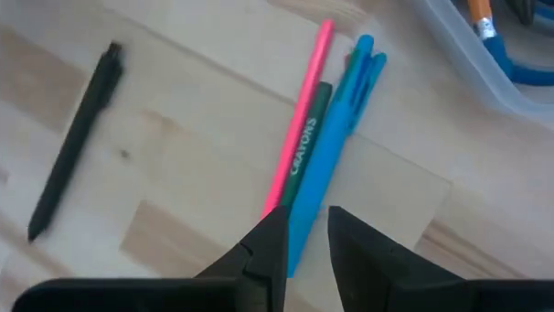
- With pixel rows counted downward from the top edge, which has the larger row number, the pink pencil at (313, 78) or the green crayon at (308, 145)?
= the green crayon
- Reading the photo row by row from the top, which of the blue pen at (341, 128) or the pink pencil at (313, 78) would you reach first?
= the pink pencil
